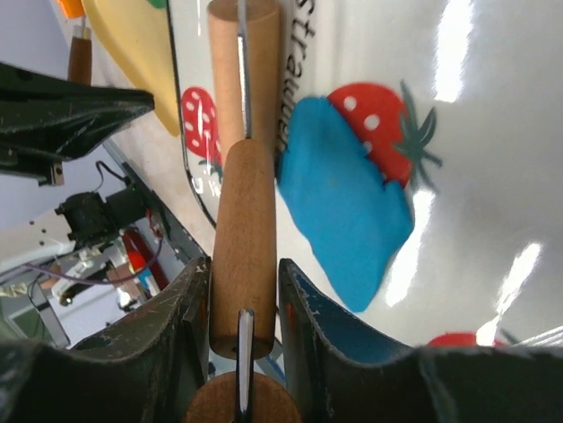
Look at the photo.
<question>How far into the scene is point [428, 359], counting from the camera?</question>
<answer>about 3.4 centimetres</answer>
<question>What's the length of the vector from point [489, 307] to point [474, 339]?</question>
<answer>about 2.2 centimetres</answer>
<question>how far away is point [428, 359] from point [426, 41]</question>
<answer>about 11.1 centimetres</answer>
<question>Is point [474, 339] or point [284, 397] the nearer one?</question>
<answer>point [284, 397]</answer>
